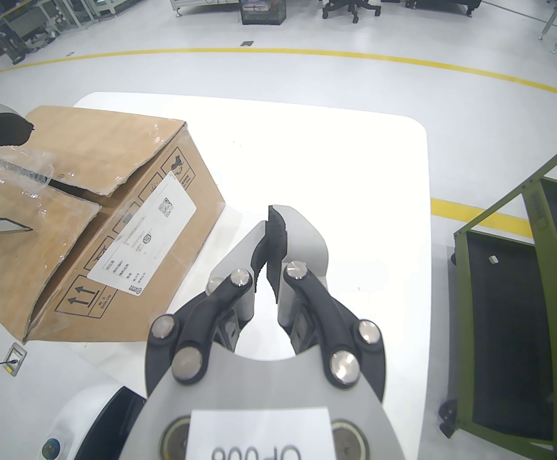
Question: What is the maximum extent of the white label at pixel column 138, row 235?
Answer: 124 millimetres

